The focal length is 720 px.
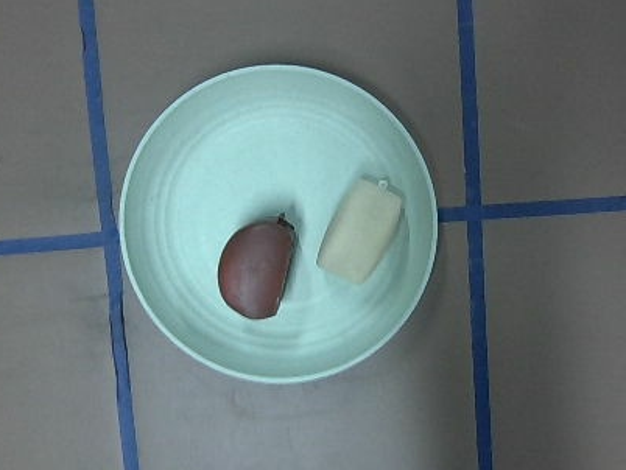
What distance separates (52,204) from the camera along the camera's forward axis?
48.6 cm

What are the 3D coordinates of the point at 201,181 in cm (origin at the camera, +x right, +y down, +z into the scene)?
(-7.2, -3.5, 47.5)

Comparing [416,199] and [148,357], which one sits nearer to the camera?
[416,199]

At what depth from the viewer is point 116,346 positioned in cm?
49.5

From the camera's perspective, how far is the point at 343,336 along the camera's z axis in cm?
47.5

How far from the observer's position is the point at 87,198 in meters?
0.484

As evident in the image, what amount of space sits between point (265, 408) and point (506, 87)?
0.268m

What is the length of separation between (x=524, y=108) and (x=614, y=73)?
6.2cm

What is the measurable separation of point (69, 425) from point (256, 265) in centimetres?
18.4

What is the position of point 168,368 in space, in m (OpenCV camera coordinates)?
(-0.097, 0.090, 0.494)

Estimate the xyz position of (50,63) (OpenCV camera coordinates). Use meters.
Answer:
(-0.169, -0.111, 0.476)

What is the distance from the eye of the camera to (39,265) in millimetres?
491

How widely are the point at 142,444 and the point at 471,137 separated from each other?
304 millimetres

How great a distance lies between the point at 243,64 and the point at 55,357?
233 mm

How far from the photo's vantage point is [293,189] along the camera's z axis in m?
0.473

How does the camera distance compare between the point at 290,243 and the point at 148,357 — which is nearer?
the point at 290,243

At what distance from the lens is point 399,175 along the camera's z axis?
460 mm

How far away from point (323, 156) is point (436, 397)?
180 mm

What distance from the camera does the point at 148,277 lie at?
470 mm

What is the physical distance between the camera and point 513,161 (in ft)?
1.527
